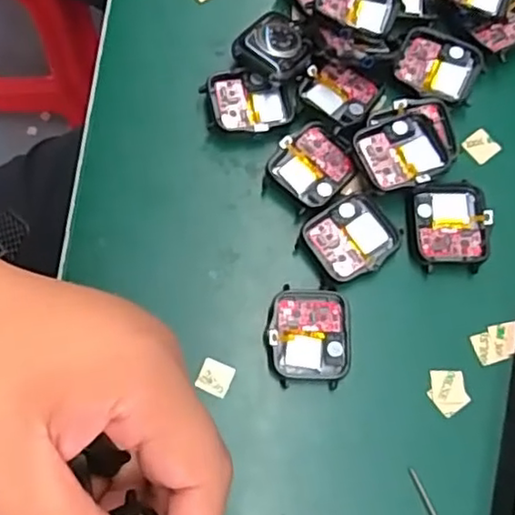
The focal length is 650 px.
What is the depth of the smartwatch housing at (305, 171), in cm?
33.0
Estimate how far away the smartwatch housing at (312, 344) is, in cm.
31.0
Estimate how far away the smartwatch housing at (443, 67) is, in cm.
34.7
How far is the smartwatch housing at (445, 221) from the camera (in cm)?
32.5
